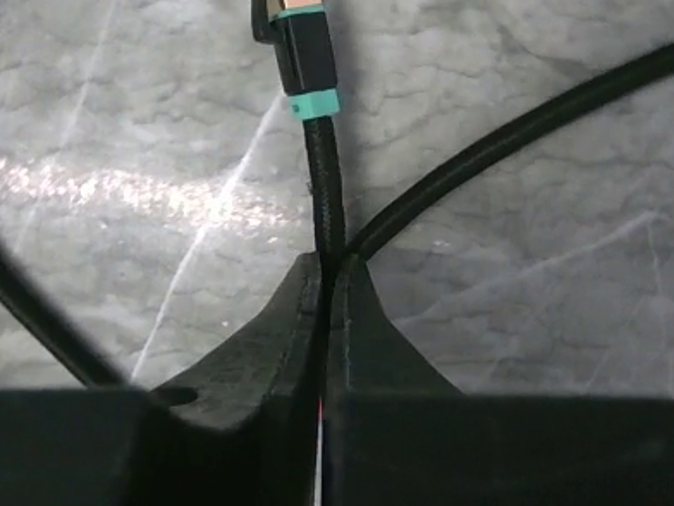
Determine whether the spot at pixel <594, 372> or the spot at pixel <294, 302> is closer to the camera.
spot at pixel <294, 302>

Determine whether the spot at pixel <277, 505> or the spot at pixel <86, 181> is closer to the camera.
spot at pixel <277, 505>

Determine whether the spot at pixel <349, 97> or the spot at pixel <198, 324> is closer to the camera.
spot at pixel <349, 97>

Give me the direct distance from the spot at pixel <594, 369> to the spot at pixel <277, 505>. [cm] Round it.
11

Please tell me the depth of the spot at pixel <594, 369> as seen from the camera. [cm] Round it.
16

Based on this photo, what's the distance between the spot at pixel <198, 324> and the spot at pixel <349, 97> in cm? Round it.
7

